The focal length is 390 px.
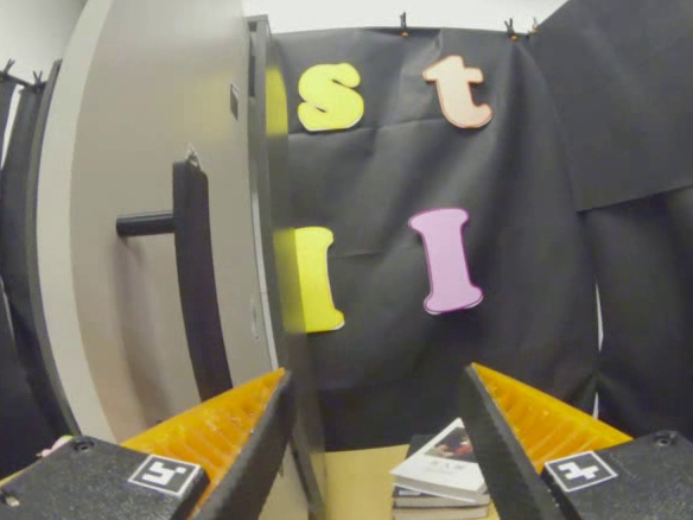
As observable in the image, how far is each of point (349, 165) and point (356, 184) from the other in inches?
2.38

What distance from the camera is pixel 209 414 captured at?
0.12 metres

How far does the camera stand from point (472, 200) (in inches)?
38.45

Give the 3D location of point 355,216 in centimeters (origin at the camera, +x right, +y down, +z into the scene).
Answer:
(2.2, -12.2, 94.2)

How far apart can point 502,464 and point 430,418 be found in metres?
0.95

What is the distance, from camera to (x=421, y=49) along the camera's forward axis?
99.6 cm

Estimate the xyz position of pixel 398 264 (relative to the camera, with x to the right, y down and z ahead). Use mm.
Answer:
(131, 13, 965)

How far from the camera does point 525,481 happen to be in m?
0.07

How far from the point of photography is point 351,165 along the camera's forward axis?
95.7 centimetres

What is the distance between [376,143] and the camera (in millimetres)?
977

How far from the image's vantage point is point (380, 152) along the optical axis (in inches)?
38.39

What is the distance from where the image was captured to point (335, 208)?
93.5 cm
